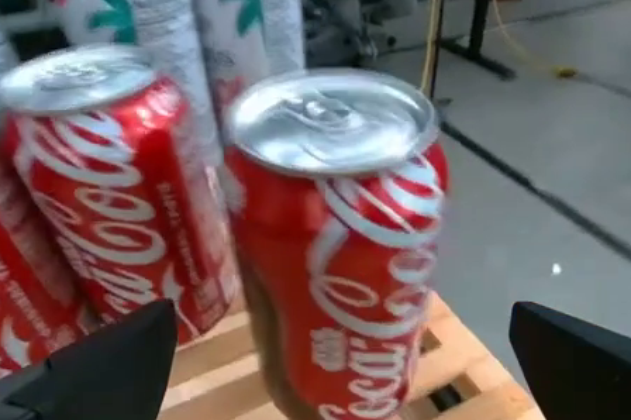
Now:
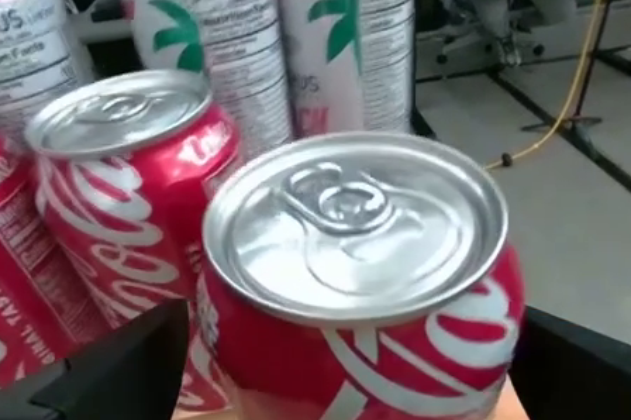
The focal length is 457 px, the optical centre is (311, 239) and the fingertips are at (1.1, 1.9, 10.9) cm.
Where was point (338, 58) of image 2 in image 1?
[248, 34]
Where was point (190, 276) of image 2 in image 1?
[164, 215]
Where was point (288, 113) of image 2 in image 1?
[206, 85]
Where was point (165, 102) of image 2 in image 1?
[120, 68]
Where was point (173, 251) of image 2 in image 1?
[150, 191]
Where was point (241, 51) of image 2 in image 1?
[165, 30]
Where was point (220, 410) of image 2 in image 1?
[192, 344]
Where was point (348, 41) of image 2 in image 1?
[254, 19]
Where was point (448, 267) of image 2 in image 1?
[397, 145]
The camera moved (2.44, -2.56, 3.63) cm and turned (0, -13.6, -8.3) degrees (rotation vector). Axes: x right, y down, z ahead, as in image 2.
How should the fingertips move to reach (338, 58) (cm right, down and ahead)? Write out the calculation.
Match in image 1: (248, 34)
Lens distortion: small
With the camera's turn undone = (248, 34) rotated by (0, 13.6, 8.3) degrees = (387, 34)
Disparity in x = 387 - 338 = 49 px
Pixels from centre = 387 - 311 = 76 px
Depth = (focal length * move right - pixels from centre * move ahead) / disparity = (457 * 2.44 - 76 * 3.63) / 49 = (1115.08 - 275.88) / 49 = 839.2 / 49 = 17.1 cm
Right of the camera = (x - centre x) * depth / focal length = (338 - 311) * 17.1 / 457 = 1.0 cm
Down from the camera = (y - centre y) * depth / focal length = (58 - 239) * 17.1 / 457 = -6.8 cm
From the fingertips = (right, down, depth) - fingertips = (1.0, -6.8, 17.1) - (1.1, 1.9, 10.9) = (-0.1, -8.7, 6.2) cm
Between the fingers? no
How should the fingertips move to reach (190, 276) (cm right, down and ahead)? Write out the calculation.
Match in image 1: (164, 215)
Lens distortion: small
With the camera's turn undone = (164, 215) rotated by (0, 13.6, 8.3) degrees = (282, 204)
Disparity in x = 282 - 190 = 92 px
Pixels from centre = 282 - 311 = -29 px
Depth = (focal length * move right - pixels from centre * move ahead) / disparity = (457 * 2.44 - (-29) * 3.63) / 92 = (1115.08 - (-105.27)) / 92 = 1220.35 / 92 = 13.3 cm
Right of the camera = (x - centre x) * depth / focal length = (190 - 311) * 13.3 / 457 = -3.5 cm
Down from the camera = (y - centre y) * depth / focal length = (276 - 239) * 13.3 / 457 = 1.1 cm
From the fingertips = (right, down, depth) - fingertips = (-3.5, 1.1, 13.3) - (1.1, 1.9, 10.9) = (-4.6, -0.8, 2.4) cm
Between the fingers? no
